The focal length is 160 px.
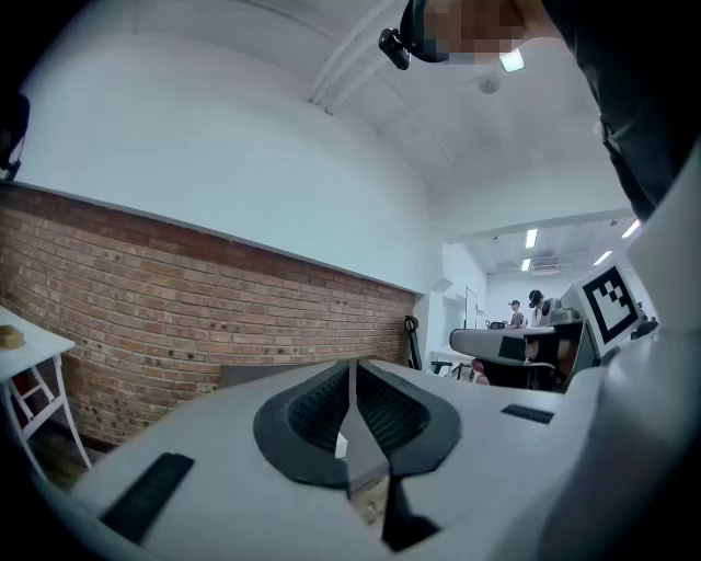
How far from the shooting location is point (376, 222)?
1.384 meters

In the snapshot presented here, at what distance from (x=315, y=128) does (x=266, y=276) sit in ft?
3.904

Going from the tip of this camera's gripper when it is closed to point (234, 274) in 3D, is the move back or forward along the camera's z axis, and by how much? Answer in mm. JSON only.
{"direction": "forward", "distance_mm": 683}

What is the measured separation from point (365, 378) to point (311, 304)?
3.411 feet

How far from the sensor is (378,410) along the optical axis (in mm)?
81

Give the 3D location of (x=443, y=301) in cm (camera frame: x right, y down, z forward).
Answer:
(120.0, 31.5, 204.7)

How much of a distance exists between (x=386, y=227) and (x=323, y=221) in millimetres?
664

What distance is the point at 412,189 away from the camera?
1.951 meters

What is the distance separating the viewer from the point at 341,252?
111.6 cm

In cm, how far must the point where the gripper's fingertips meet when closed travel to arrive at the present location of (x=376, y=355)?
151.3

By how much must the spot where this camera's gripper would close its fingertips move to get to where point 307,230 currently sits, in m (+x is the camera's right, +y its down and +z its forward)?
(-0.288, -0.344, 0.847)

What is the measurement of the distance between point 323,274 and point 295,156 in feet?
2.746

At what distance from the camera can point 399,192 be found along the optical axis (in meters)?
1.701

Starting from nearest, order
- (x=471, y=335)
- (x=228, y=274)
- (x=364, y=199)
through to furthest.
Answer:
(x=471, y=335), (x=228, y=274), (x=364, y=199)

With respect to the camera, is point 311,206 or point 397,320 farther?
point 397,320

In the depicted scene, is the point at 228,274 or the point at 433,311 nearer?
the point at 228,274

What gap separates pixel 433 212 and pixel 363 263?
1599 millimetres

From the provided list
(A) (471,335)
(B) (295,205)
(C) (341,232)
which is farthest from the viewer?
(C) (341,232)

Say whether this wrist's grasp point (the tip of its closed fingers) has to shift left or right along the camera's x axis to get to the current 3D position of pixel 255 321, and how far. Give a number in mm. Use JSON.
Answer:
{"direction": "left", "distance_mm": 565}

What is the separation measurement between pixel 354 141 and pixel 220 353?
1.930 metres

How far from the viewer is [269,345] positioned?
2.884 feet

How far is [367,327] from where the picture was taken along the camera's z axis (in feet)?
4.621

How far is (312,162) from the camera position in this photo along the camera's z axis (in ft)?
3.259

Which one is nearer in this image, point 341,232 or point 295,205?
point 295,205

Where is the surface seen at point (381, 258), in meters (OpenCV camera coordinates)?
(0.240, -0.175, 1.389)

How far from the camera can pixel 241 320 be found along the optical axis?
79.4 cm

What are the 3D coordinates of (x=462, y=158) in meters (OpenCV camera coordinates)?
(1.651, -1.823, 1.900)
